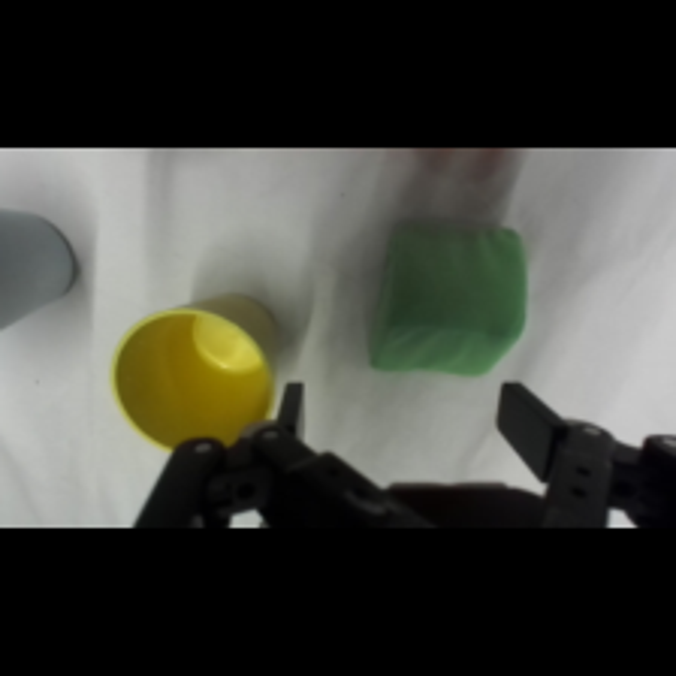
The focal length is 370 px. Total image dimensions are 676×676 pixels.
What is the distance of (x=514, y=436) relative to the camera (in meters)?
0.137

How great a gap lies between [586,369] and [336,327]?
18.1 cm

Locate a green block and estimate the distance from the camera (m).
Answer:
(448, 297), 0.201 m

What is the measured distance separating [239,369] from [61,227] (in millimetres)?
143

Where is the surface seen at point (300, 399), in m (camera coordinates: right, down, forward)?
(-0.014, 0.021, 0.134)

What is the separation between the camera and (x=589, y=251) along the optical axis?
0.766ft

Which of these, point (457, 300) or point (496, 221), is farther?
point (496, 221)

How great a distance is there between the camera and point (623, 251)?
234 mm

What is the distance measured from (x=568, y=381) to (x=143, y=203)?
31.1cm

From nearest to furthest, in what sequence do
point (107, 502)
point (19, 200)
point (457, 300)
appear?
point (457, 300), point (19, 200), point (107, 502)

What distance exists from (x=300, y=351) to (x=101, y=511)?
0.223 m

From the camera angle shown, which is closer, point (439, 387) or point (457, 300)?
point (457, 300)

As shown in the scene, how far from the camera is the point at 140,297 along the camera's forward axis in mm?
245

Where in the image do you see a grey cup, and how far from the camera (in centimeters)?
(31, 264), 20.1 centimeters

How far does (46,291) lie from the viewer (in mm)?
217

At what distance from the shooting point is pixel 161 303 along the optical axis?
0.247 m

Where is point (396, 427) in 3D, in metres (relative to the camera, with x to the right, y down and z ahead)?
(0.043, 0.064, 0.275)

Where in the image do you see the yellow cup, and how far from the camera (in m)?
(188, 375), 0.235 m

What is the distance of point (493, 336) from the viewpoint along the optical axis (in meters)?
0.203

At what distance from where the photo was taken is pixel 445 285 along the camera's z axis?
0.665 feet
